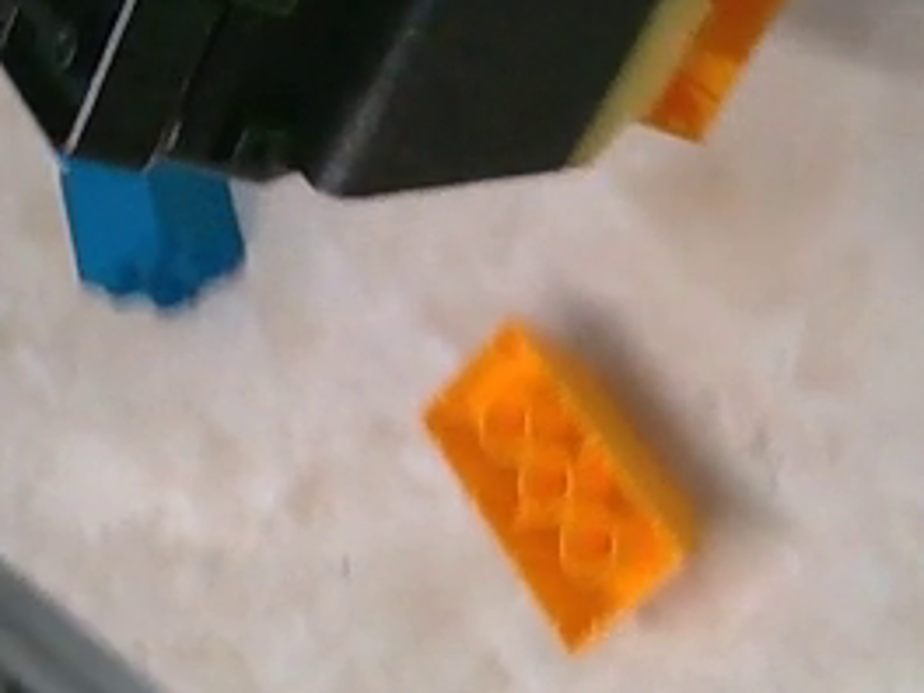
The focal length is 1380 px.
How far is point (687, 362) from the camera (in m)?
0.284
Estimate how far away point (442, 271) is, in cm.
32.7
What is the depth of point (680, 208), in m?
0.291
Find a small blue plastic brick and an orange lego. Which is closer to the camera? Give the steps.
Small blue plastic brick: pixel (152, 232), depth: about 34.7 cm
Orange lego: pixel (596, 523), depth: about 26.9 cm
Comparison: 26.9 < 34.7
Answer: orange lego
